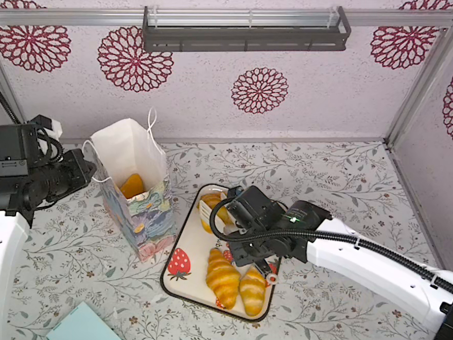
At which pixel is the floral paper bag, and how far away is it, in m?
(128, 157), 1.017 m
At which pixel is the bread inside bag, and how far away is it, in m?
(134, 184), 1.042 m
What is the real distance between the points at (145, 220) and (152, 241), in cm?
9.6
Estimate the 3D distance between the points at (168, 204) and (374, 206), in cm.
60.6
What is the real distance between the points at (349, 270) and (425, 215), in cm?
76.7
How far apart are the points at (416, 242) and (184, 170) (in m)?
0.665
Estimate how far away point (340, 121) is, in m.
1.248
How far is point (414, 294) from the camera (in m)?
0.458
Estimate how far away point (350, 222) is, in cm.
105.3
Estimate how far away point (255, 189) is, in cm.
62.8
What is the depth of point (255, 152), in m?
1.217
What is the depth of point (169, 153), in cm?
120.9
